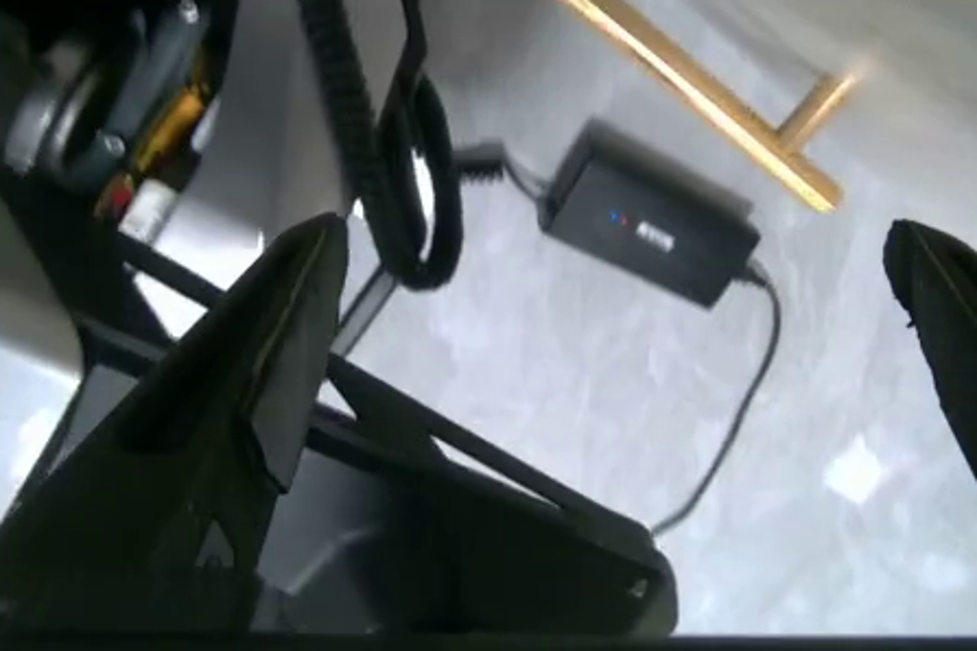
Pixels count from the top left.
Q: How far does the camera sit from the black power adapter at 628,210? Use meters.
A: 0.783
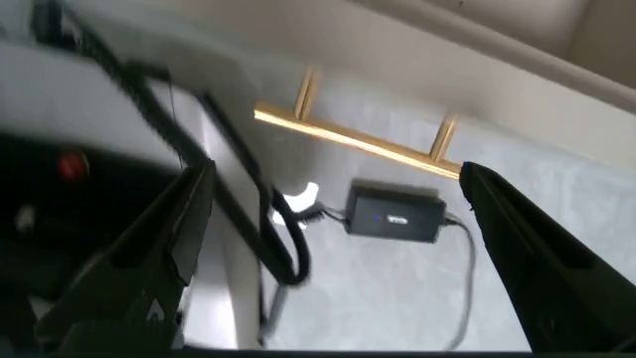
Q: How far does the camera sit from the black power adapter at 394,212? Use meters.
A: 0.786
